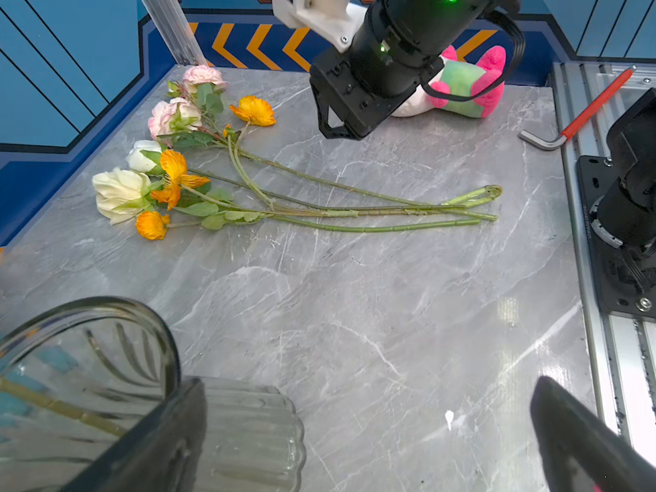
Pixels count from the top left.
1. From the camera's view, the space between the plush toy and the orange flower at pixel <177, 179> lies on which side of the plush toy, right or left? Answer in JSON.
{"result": "left"}
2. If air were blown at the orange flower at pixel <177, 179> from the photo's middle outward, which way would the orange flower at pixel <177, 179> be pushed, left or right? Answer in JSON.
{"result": "left"}
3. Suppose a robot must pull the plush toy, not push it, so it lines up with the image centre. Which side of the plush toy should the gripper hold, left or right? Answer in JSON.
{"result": "left"}
